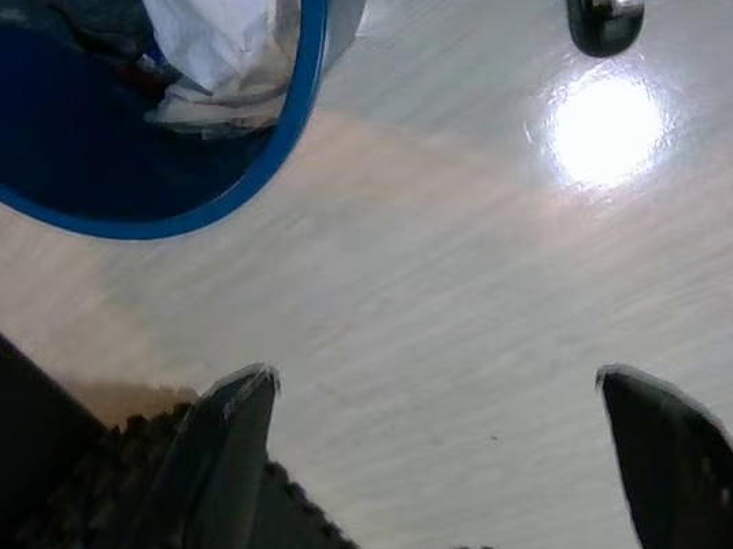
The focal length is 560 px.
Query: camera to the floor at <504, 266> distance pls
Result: 0.580 m
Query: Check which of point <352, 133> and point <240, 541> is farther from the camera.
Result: Point <352, 133>
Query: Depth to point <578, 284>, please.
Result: 0.573 m
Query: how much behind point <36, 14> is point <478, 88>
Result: 0.147 m
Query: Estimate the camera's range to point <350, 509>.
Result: 0.768 m
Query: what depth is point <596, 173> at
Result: 0.528 m
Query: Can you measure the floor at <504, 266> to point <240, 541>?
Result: 0.525 m
